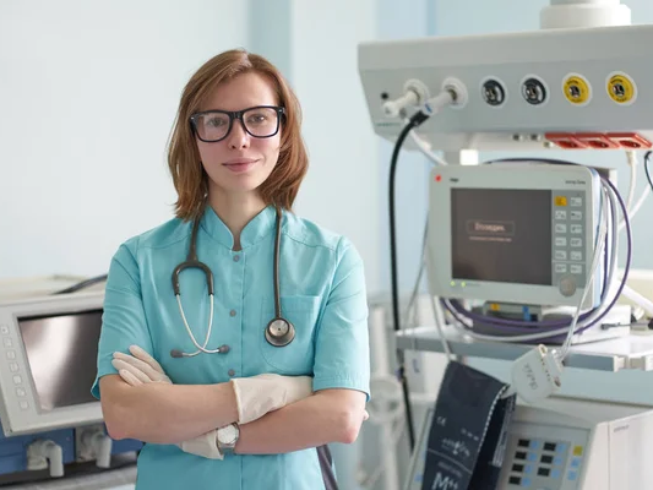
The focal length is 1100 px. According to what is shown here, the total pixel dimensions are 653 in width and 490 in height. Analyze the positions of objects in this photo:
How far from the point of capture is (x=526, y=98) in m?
2.12

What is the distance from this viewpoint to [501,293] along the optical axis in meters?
2.17

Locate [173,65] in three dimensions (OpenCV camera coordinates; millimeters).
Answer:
(-423, -496, 3031)

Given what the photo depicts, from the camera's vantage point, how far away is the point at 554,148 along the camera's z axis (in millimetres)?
2330

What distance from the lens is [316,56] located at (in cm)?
330

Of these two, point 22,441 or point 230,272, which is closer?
point 230,272

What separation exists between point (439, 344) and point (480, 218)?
278 millimetres

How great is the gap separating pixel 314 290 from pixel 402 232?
6.34 feet

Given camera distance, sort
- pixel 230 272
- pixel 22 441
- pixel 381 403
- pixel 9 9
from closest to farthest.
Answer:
1. pixel 230 272
2. pixel 22 441
3. pixel 9 9
4. pixel 381 403

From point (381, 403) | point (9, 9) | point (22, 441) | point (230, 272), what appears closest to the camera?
point (230, 272)

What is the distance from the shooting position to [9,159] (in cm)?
265

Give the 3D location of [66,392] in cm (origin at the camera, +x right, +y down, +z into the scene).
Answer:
(-49, 28, 208)

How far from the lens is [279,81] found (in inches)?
65.3

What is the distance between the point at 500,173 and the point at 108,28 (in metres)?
1.24

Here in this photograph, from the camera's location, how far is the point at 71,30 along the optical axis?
9.09 feet

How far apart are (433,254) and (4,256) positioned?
3.55 feet

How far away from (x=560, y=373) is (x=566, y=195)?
1.10 feet

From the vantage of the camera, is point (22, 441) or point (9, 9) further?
point (9, 9)

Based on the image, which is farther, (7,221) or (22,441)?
(7,221)

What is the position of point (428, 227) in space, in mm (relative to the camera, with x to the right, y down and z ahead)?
(211, -37, 2273)

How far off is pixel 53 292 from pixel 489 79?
989 millimetres

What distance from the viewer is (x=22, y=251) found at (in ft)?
8.86

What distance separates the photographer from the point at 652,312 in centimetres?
225
